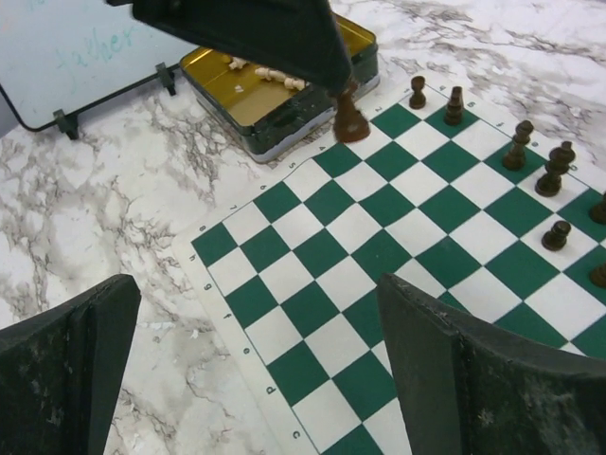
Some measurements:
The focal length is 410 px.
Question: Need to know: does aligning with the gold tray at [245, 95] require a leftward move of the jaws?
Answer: yep

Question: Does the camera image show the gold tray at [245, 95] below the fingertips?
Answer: nope

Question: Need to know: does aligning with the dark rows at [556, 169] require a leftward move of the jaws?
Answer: nope

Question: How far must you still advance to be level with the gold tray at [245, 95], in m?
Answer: 0.367 m

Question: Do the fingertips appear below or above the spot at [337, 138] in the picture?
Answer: below

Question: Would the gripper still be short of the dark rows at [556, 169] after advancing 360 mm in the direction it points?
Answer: nope

